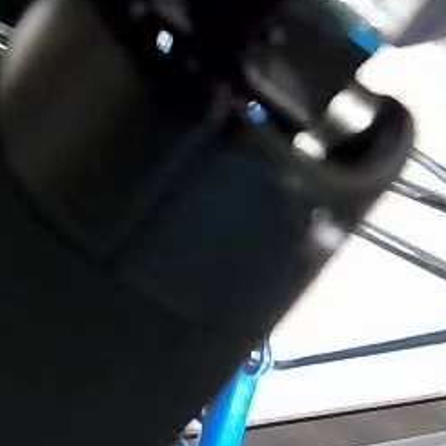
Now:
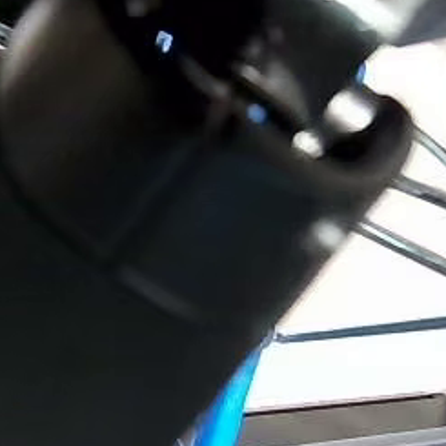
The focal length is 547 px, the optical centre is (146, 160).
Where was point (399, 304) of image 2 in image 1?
[411, 304]
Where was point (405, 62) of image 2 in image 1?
[403, 58]
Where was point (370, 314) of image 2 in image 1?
[382, 315]
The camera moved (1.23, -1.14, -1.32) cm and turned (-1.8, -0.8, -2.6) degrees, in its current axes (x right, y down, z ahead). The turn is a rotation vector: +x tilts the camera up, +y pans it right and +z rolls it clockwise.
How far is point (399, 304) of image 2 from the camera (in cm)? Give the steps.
In image 1: (411, 304)
Lens distortion: small
With the camera's turn undone = (411, 304) rotated by (1.8, 0.8, 2.6) degrees = (412, 299)
Parallax in x = 412 - 399 = 13 px
Pixels from centre = 412 - 146 = 266 px
Depth = (focal length · move right - pixels from centre · move ahead) / parallax = (547 · 1.23 - 266 · (-1.32)) / 13 = (672.81 - (-351.12)) / 13 = 1023.93 / 13 = 78.8 cm
